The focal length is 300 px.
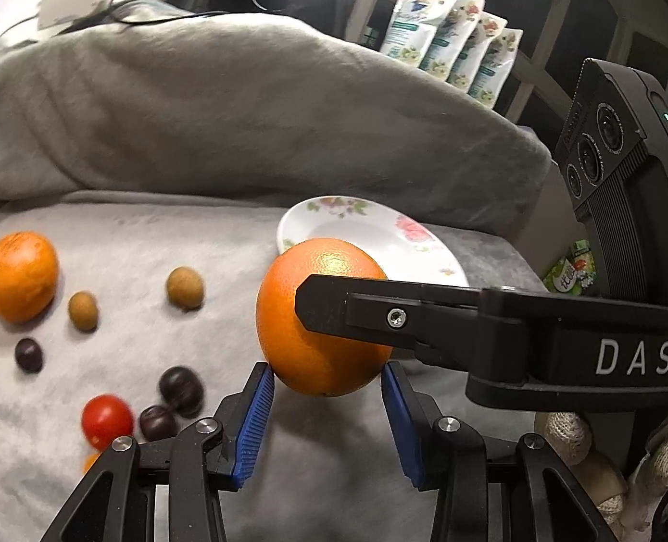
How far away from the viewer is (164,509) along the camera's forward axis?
8.9 cm

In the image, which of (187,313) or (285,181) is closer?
(187,313)

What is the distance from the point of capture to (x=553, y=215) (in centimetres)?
50.7

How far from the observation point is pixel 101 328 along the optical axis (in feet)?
0.49

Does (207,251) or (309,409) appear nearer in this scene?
(309,409)

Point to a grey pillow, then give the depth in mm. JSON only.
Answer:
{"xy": [190, 108], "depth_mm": 215}

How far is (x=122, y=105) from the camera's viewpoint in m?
0.19

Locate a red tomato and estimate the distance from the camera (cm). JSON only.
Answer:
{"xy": [107, 420], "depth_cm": 9.6}

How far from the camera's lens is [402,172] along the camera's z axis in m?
0.34

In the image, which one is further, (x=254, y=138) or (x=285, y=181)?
(x=285, y=181)

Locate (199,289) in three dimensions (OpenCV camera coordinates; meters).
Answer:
(-0.091, 0.012, 0.185)

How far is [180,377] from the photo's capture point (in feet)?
0.44

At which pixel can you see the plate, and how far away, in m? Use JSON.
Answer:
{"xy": [368, 223], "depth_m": 0.312}

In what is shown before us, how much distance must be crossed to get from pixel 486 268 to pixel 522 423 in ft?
0.73

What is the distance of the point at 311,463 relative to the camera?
135 millimetres

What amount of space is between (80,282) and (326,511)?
23.3 cm

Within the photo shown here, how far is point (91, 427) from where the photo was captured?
0.293ft

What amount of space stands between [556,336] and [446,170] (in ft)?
1.22

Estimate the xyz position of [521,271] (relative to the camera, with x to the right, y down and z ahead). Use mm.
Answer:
(297, -5, 400)

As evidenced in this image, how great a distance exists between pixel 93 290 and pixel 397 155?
1.090ft

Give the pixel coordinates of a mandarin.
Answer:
[20, 276]
